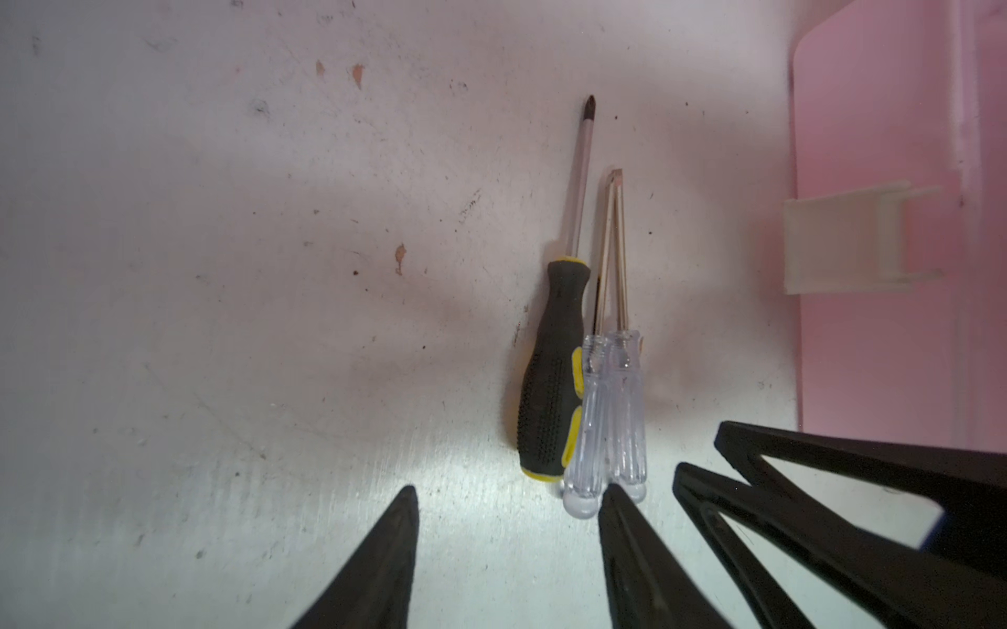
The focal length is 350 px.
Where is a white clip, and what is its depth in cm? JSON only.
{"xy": [839, 240], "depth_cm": 18.3}
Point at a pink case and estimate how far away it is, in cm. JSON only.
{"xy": [872, 162], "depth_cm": 18.1}
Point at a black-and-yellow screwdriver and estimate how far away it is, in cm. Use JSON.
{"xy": [550, 376], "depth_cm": 13.6}
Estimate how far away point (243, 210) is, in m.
0.117
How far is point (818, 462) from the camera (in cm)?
12.3
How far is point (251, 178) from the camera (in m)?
0.118
